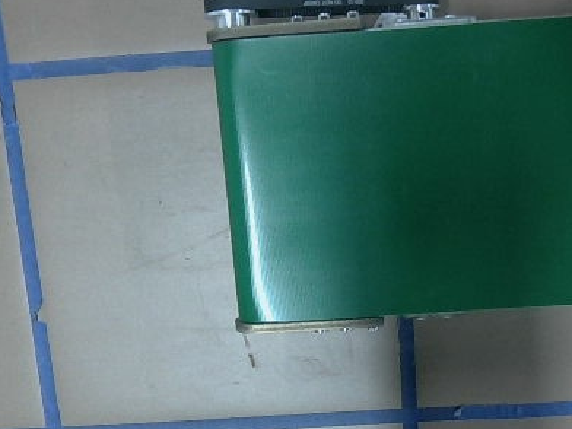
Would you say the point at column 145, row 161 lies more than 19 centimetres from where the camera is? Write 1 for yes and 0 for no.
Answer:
1
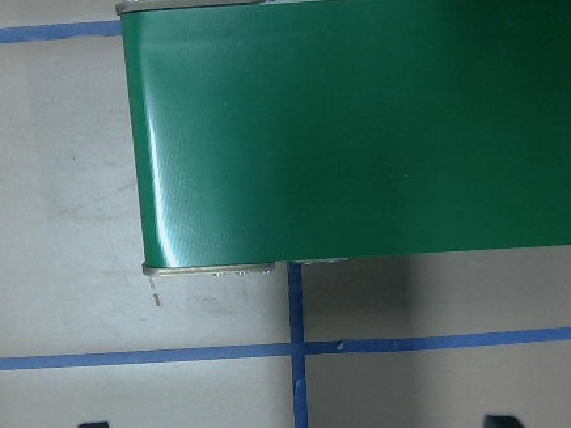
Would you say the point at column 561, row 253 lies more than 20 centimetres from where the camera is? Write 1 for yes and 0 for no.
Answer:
1
